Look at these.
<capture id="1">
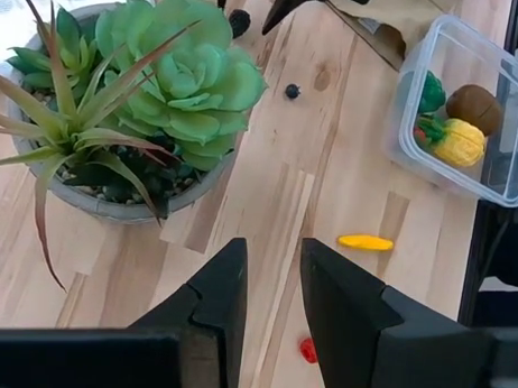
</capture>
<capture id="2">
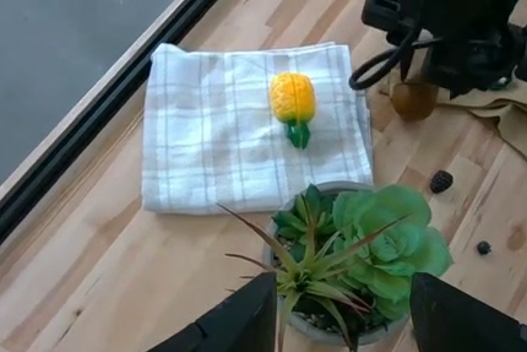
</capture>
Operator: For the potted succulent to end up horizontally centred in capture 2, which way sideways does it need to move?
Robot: left
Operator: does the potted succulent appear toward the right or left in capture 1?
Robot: left
